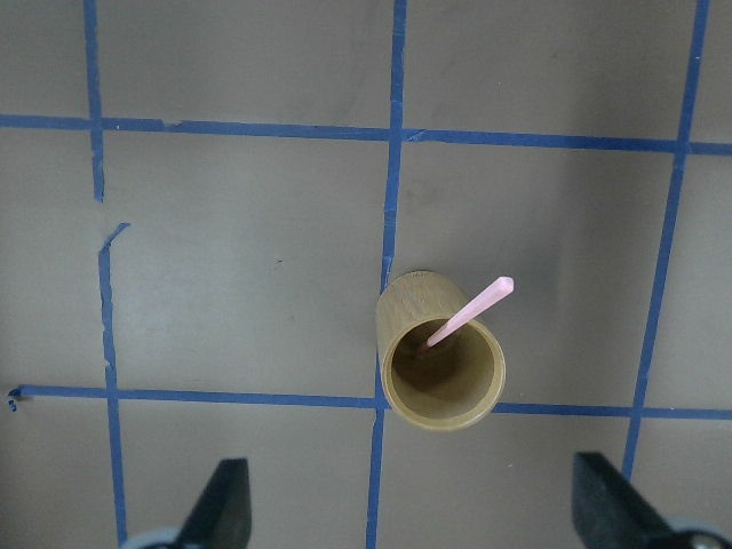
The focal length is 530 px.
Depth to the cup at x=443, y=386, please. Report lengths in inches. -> 16
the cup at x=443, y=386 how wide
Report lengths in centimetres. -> 8
